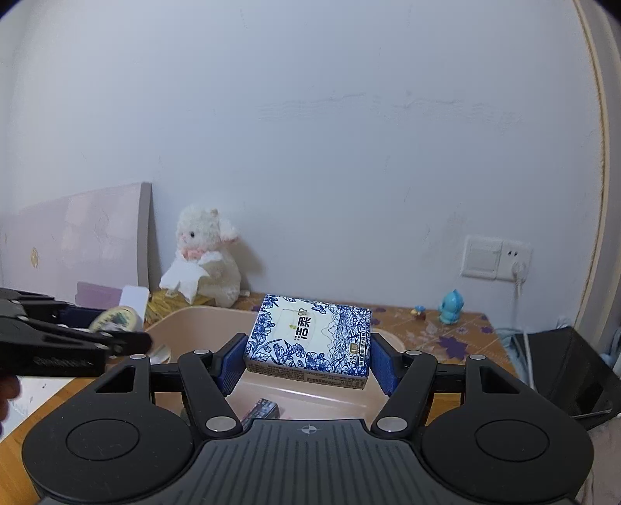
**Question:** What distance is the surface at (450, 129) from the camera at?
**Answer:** about 0.485 metres

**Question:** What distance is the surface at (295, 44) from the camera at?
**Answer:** about 0.486 metres

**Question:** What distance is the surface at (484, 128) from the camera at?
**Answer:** about 0.463 metres

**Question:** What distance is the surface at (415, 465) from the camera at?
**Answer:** about 0.044 metres

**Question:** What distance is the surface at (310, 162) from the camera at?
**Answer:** about 0.575 metres

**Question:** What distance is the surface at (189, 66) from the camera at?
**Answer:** about 0.545 metres

